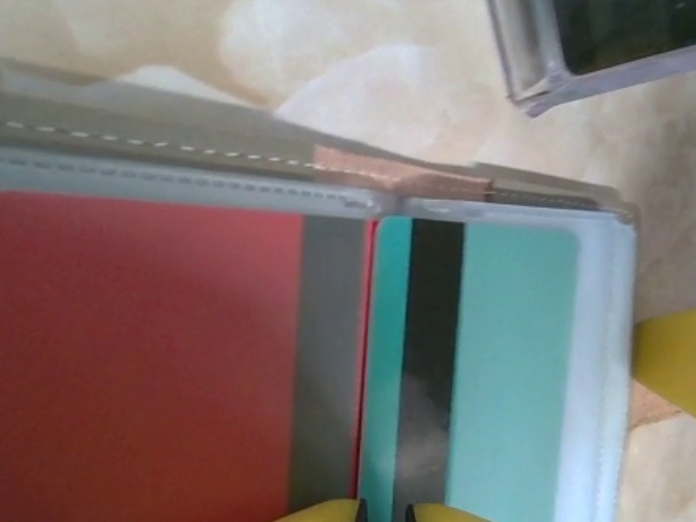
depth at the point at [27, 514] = 6.6 cm.
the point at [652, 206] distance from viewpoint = 17.0 cm.
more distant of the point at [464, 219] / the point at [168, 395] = The point at [464, 219].
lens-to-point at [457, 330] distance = 10.5 cm.
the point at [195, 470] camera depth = 7.8 cm.
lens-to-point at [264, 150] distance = 9.1 cm.
